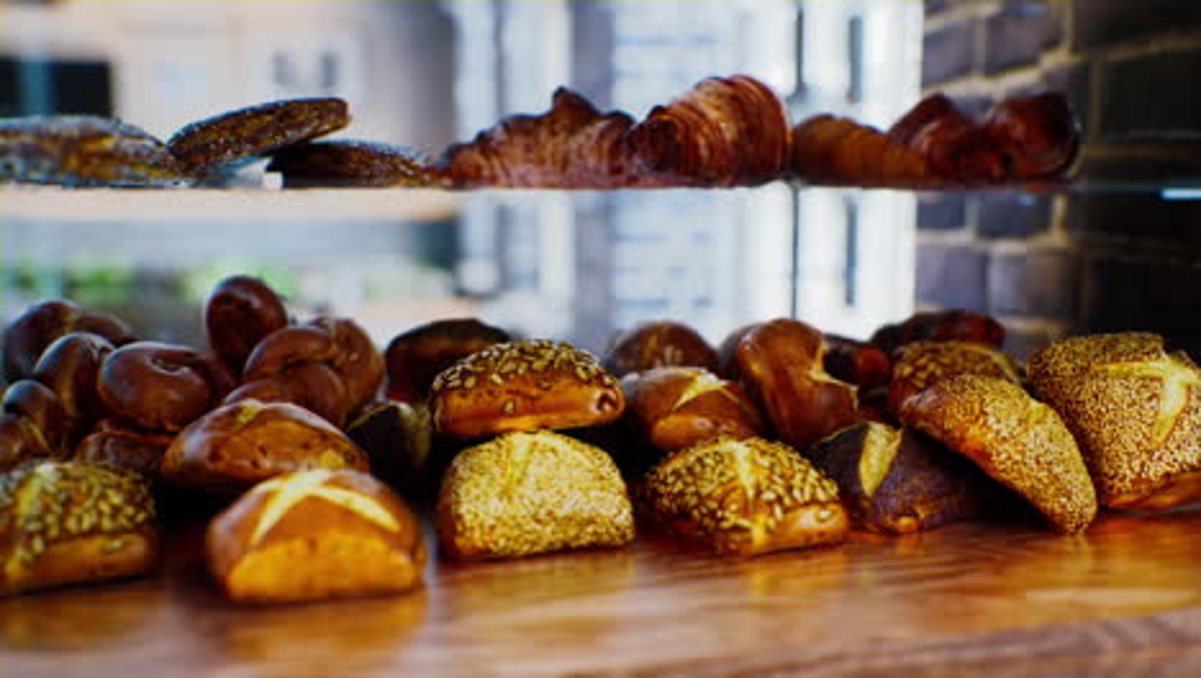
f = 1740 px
1. Let me know the length of the baked pastry at (316,540).
A) 9.4 cm
B) 4.6 cm
A) 9.4 cm
2. If you measured the sesame seeded bun at (745,496) with a tape, what would you get along its longest side?
A) 19.0 cm
B) 4.9 cm
C) 9.6 cm
C) 9.6 cm
3. Camera distance of the baked pastry at (316,540)?
A) 278.7 cm
B) 536.9 cm
C) 144.6 cm
D) 75.1 cm
D) 75.1 cm
